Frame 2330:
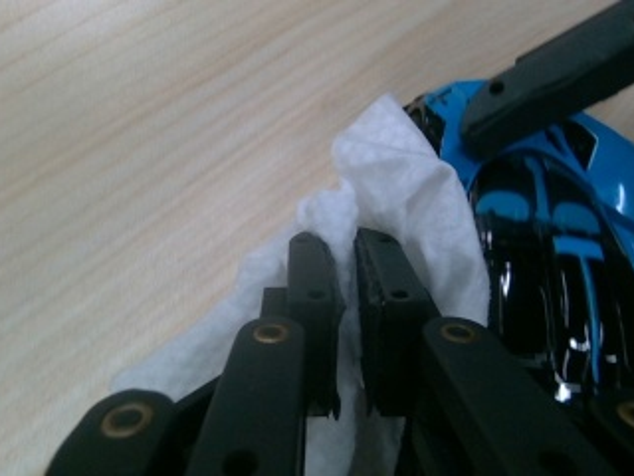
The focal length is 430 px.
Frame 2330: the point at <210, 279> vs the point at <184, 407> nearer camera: The point at <184, 407>.
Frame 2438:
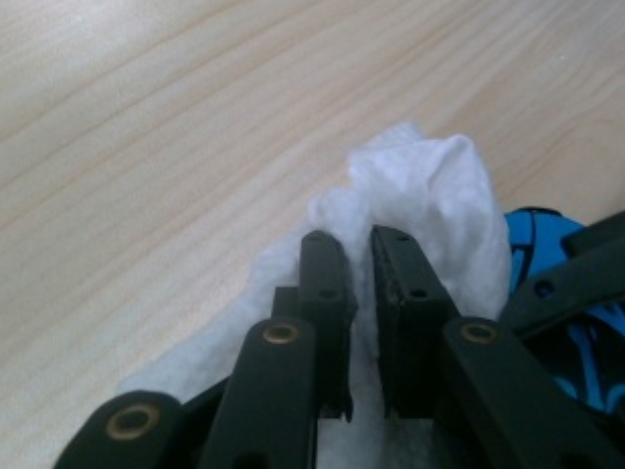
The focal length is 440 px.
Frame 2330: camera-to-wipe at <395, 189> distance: 9.5 centimetres.
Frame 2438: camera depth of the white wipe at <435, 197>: 9.3 centimetres.
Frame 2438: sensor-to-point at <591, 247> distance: 8.0 centimetres.
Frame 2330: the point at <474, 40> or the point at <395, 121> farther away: The point at <474, 40>.
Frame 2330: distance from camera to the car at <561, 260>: 9.5 centimetres.
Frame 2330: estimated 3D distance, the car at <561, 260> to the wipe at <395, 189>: 3.9 centimetres.
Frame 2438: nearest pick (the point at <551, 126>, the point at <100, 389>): The point at <100, 389>.
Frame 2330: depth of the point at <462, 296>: 8.7 centimetres.
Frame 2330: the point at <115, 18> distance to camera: 13.4 centimetres.
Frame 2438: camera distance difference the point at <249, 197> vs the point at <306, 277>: 4.6 centimetres.
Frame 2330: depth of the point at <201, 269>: 11.4 centimetres.
